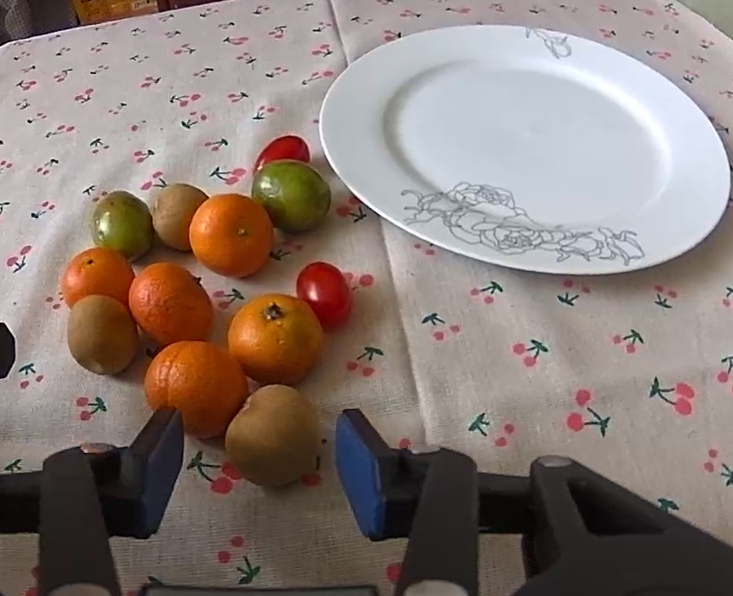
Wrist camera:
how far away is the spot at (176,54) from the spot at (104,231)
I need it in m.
0.198 meters
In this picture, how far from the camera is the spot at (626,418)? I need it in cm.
18.5 centimeters
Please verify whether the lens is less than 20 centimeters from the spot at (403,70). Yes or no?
No
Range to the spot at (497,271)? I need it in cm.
23.1 centimeters
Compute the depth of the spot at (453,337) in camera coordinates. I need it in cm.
21.1 centimeters
